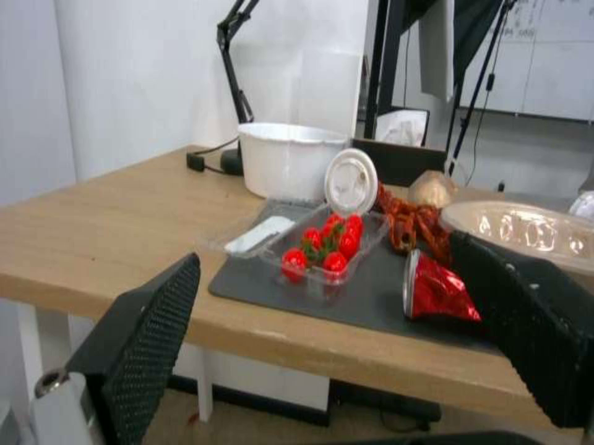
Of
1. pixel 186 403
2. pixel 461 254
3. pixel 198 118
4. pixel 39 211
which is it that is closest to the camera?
pixel 461 254

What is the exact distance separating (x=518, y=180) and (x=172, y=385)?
3117mm

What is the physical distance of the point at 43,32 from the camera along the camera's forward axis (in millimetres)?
818

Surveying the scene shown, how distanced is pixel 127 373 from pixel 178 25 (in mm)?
929

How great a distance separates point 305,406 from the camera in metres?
1.10

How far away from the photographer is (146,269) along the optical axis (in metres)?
0.32

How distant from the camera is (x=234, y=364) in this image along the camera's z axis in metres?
1.10

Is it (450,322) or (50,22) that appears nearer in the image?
(450,322)

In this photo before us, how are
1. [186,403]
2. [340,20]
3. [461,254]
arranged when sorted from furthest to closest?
[186,403]
[340,20]
[461,254]

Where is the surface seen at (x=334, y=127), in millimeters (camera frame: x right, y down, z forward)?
(94, -203, 800)

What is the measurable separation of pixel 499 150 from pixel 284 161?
295.4 cm

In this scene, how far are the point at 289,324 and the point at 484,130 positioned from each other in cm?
308.2

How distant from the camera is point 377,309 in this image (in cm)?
30.3

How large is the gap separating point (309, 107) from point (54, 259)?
0.62 m

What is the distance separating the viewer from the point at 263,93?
841 millimetres

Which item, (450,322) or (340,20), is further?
(340,20)

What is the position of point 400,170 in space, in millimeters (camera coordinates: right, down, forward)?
(248, -107, 734)

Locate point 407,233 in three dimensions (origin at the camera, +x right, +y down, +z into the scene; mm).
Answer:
(145, 4, 403)

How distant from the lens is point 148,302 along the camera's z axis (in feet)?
0.27

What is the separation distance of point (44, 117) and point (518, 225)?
1.13 m

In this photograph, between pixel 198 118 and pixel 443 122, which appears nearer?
pixel 198 118

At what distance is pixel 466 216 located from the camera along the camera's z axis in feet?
1.20

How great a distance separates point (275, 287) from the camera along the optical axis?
317mm
